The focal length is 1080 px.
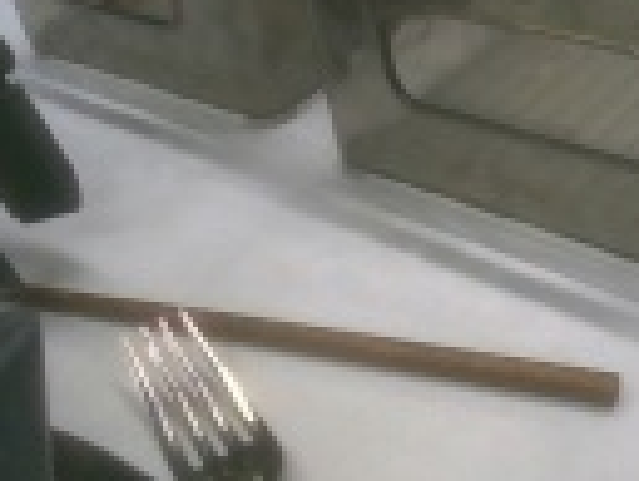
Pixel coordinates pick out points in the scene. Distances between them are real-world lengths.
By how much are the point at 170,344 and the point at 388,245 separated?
0.07 m

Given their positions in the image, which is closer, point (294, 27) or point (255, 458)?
point (255, 458)

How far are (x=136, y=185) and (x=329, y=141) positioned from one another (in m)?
0.07

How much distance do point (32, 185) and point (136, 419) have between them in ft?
0.28

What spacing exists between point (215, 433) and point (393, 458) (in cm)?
4.5

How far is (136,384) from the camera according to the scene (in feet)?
0.91

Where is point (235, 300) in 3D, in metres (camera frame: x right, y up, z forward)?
(-0.023, -0.017, 0.297)

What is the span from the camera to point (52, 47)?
441mm

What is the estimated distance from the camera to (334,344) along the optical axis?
0.27 m

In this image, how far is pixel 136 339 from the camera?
291 millimetres

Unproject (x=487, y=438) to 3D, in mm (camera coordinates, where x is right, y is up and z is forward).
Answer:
(38, -45, 240)

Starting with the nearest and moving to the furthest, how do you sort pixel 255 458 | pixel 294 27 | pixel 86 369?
pixel 255 458 → pixel 86 369 → pixel 294 27

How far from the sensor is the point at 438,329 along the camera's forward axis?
27.1cm

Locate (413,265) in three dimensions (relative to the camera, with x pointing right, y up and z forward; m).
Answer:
(0.026, -0.007, 0.294)

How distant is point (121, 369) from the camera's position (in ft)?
0.93

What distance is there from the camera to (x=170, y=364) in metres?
0.28

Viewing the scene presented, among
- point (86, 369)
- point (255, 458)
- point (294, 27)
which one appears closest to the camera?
point (255, 458)

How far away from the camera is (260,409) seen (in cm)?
26.1

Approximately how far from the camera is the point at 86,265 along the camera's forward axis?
0.32m

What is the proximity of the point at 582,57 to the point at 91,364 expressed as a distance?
0.19 m

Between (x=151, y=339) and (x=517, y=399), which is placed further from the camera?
(x=151, y=339)

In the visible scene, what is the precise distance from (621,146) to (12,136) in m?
0.17
